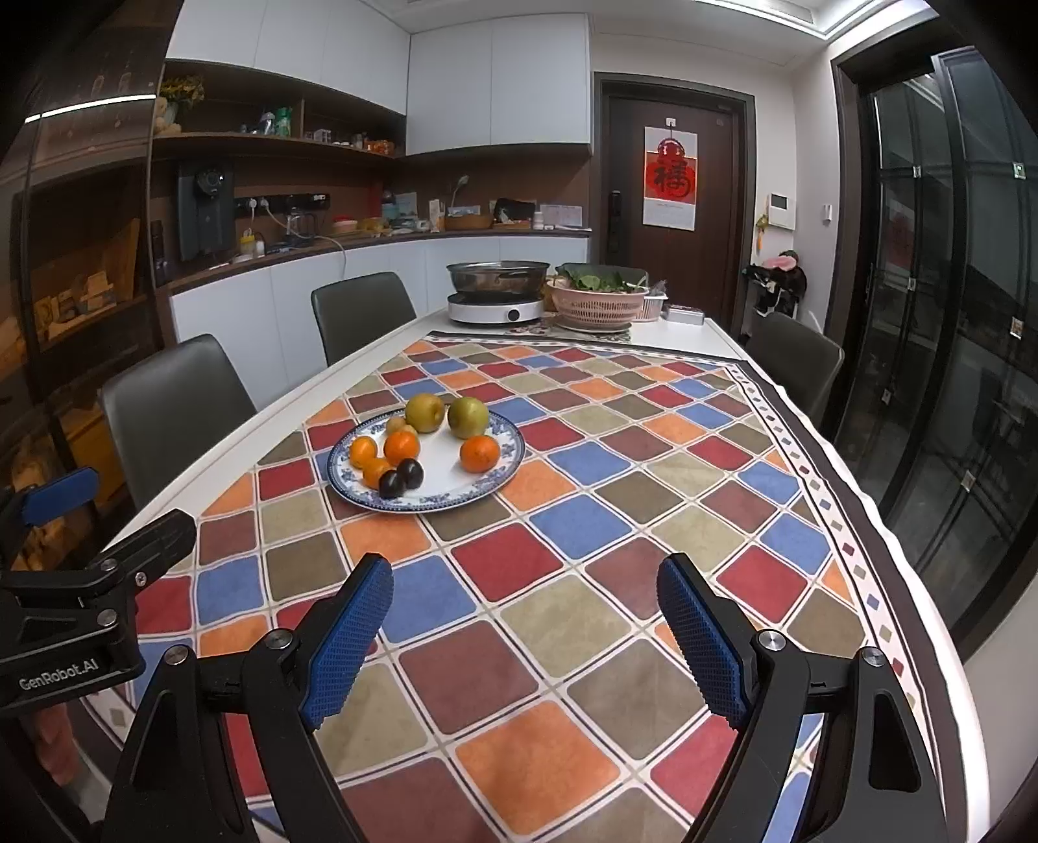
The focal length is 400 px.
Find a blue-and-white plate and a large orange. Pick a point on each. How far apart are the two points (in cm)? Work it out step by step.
Blue-and-white plate: at (448, 487), depth ≈ 38.8 cm
Large orange: at (481, 452), depth ≈ 39.6 cm
Difference across the image ≈ 4.7 cm
Depth difference = 39.6 − 38.8 = 0.8 cm
Total distance = √(difference across the image² + depth difference²) = √(4.7² + 0.8²) = 4.8 cm
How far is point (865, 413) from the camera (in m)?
1.496
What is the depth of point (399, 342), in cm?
84.8
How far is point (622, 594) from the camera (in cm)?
27.9
